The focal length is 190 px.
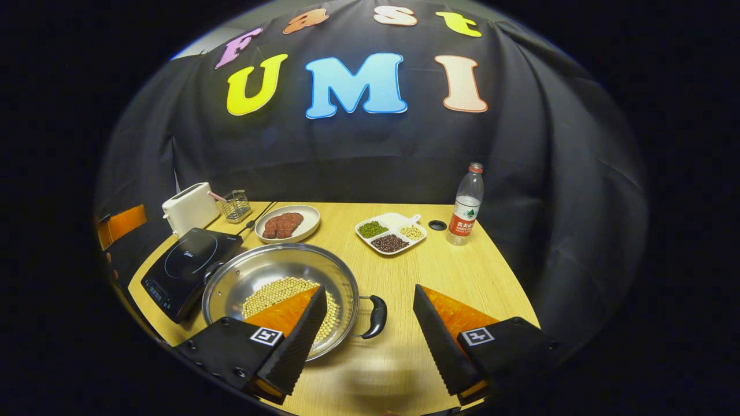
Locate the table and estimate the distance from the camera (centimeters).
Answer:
(462, 271), 34.6 centimeters

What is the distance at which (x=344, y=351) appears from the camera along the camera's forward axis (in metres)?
0.200

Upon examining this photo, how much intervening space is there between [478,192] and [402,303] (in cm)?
30.3

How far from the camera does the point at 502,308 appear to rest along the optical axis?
0.233 m

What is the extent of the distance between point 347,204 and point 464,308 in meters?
0.627

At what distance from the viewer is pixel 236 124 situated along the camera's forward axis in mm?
568

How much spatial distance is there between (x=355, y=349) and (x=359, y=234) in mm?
315

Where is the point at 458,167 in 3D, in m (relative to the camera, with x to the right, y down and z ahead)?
(0.310, -0.181, 0.599)

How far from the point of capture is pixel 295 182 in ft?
2.288

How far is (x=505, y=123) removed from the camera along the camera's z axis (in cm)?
47.0

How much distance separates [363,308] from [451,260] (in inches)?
8.98

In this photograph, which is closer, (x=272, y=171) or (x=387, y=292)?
(x=387, y=292)

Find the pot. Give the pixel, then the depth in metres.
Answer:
(281, 292), 0.284 metres

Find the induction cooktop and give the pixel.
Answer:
(185, 269)

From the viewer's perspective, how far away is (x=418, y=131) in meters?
0.557

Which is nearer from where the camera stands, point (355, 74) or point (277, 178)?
point (355, 74)

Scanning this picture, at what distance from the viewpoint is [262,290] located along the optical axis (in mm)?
279

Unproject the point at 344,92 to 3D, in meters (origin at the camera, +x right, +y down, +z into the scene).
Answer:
(-0.090, -0.462, 0.503)

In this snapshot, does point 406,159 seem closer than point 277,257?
No

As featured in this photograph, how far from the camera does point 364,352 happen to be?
0.199 meters
